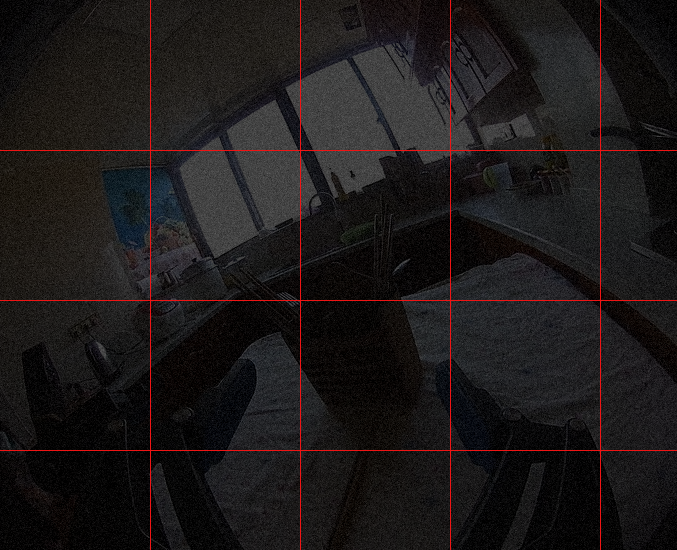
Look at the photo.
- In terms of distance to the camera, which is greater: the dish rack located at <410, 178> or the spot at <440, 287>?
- The dish rack located at <410, 178>
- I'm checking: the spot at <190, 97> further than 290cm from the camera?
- No
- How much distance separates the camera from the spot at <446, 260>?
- Roughly 120.9cm
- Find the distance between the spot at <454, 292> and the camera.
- Roughly 48.5cm
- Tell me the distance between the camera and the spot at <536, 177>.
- Roughly 85.3cm
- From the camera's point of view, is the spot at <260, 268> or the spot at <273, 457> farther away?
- The spot at <260, 268>
